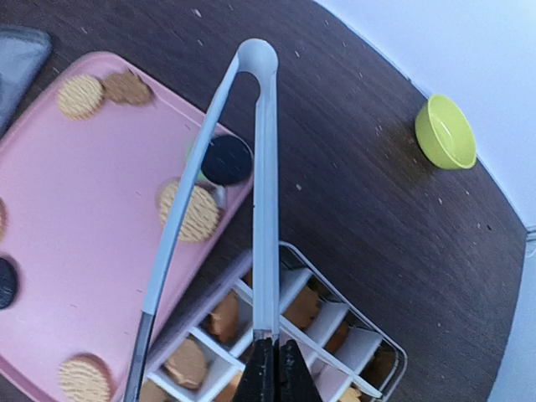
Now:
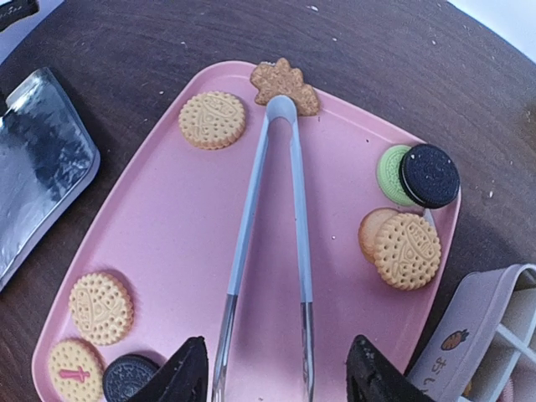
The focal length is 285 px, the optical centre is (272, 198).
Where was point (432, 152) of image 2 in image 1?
[232, 142]
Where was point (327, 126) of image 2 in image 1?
[158, 112]
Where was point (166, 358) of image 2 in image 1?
[17, 264]
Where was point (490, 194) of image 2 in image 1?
[297, 187]
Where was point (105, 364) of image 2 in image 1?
out of view
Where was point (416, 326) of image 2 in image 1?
[189, 274]
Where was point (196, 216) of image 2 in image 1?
[53, 165]
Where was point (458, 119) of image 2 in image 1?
[286, 120]
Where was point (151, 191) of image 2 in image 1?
[30, 143]
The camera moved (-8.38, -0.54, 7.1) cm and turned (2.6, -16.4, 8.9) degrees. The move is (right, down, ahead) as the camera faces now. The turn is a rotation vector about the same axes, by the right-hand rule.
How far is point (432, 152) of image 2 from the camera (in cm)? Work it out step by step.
Match in image 1: (232, 142)
Lens distortion: too large to triangulate
Depth by eye ≈ 17.6 cm
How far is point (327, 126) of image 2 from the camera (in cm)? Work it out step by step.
Match in image 1: (158, 112)
Lens distortion: too large to triangulate
Depth by eye ≈ 20.2 cm
